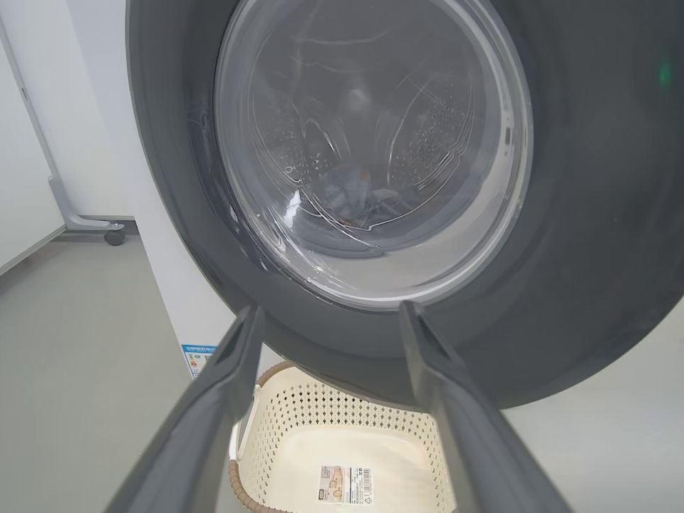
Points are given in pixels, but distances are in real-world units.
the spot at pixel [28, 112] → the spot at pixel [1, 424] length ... 714 mm
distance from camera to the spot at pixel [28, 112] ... 787 mm
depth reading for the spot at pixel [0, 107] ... 727 mm
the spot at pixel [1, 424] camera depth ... 460 mm
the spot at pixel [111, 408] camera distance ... 521 mm
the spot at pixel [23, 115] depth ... 777 mm
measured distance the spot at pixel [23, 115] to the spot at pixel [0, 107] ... 52 mm
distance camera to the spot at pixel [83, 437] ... 475 mm
